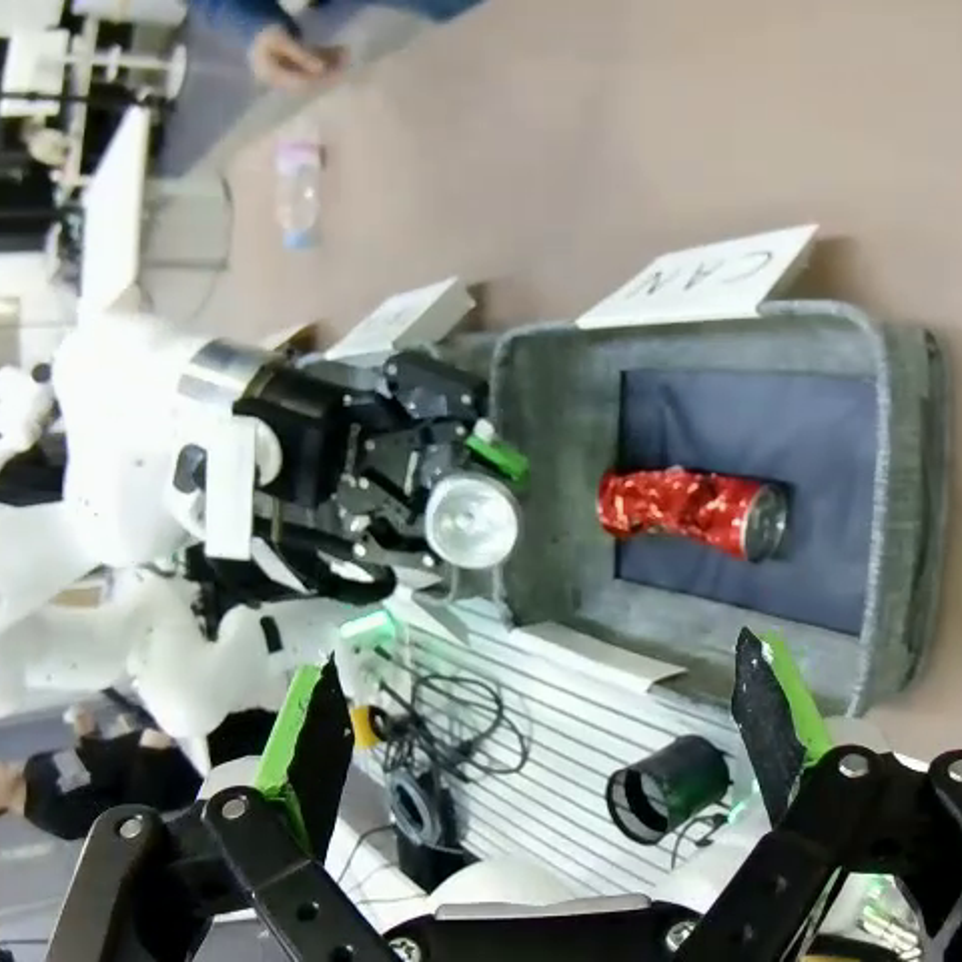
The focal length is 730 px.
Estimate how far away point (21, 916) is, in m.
2.65
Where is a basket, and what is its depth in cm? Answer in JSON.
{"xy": [902, 524], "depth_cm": 32.8}
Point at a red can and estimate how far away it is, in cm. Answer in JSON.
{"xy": [694, 508], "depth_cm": 45.9}
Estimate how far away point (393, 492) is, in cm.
43.7
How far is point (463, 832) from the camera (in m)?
1.06
